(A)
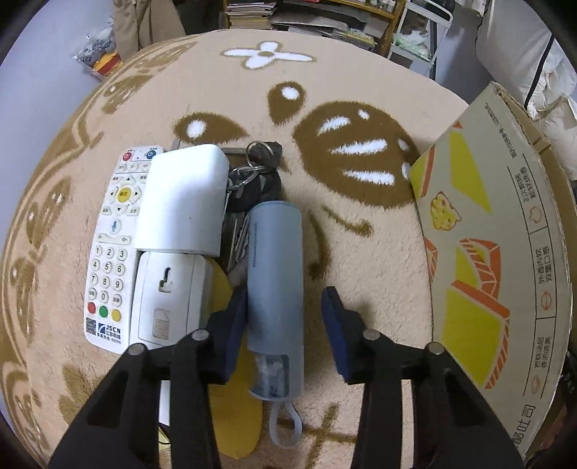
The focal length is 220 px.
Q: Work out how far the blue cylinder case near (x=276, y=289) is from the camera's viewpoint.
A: Approximately 4.3 in.
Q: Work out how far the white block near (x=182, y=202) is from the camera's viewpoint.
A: Approximately 4.4 in.
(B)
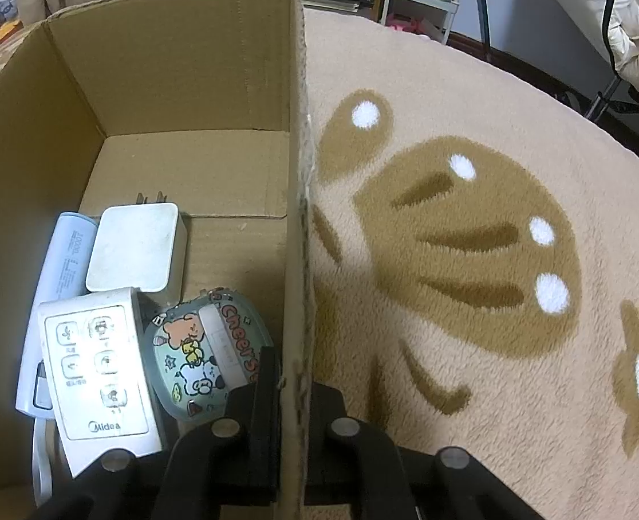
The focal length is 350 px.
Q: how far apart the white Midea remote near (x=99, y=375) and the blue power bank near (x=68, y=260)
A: Approximately 2.6 in.
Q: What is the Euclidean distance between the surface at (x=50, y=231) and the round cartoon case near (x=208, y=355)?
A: Approximately 4.9 in.
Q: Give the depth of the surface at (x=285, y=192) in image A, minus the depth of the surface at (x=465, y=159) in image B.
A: -3.4 in.
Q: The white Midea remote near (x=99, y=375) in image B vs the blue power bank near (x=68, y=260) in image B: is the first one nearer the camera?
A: Yes.
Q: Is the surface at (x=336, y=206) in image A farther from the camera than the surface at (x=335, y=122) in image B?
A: No.
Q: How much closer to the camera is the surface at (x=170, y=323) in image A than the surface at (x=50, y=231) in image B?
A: 2.3 in.
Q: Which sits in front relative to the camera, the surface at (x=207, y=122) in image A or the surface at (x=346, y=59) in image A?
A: The surface at (x=207, y=122) in image A.
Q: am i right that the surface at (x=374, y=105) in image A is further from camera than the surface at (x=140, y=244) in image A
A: Yes.
